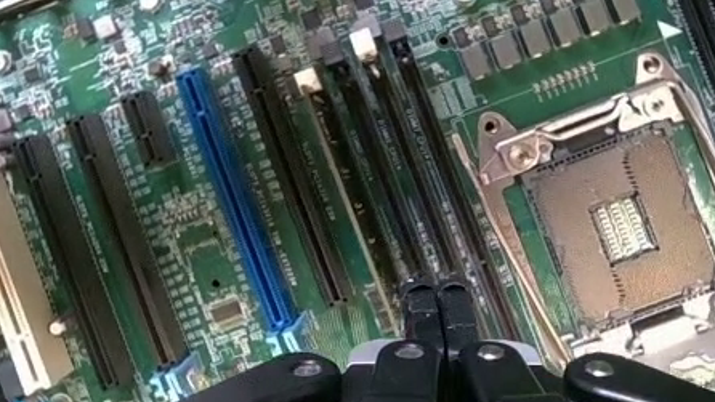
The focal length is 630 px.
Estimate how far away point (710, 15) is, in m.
0.205
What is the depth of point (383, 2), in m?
0.214
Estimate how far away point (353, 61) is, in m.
0.209
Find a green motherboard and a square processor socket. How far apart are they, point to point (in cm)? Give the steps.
Green motherboard: pixel (196, 215), depth: about 21.7 cm
Square processor socket: pixel (621, 223), depth: about 20.7 cm
Offset across the image: about 14.3 cm
Depth offset = 21.7 - 20.7 = 1.0 cm
Straight-line distance = sqrt(offset across the image^2 + depth offset^2) = sqrt(14.3^2 + 1.0^2) = 14.3 cm
